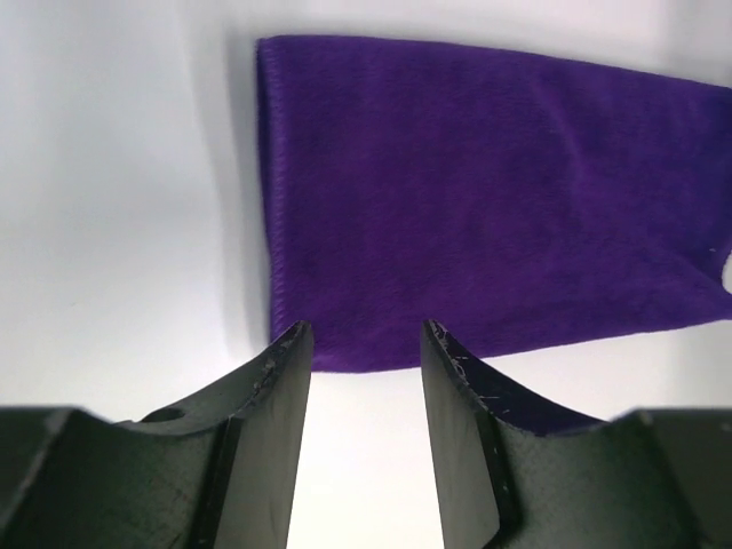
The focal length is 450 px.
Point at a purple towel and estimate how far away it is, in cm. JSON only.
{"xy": [527, 200], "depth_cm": 21.7}
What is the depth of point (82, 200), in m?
0.168
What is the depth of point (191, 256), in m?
0.186
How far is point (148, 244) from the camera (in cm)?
17.9
